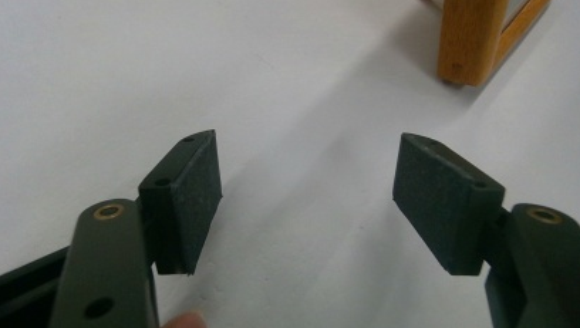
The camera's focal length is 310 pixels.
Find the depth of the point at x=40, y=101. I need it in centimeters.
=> 12.8 centimeters.
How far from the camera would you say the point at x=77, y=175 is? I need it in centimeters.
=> 11.6 centimeters.
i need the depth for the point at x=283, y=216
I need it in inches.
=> 4.6 inches.
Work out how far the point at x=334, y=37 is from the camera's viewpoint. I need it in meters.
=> 0.164 meters.
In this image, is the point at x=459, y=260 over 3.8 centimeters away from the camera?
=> Yes.
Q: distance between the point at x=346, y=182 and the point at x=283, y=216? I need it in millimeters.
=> 30 millimeters.
